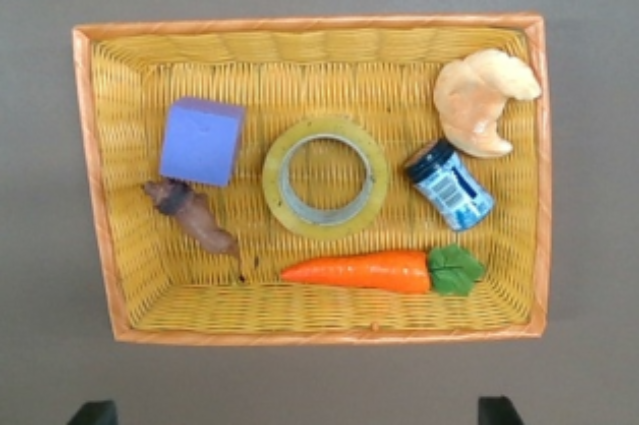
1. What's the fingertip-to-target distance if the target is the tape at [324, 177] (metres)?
0.431 meters
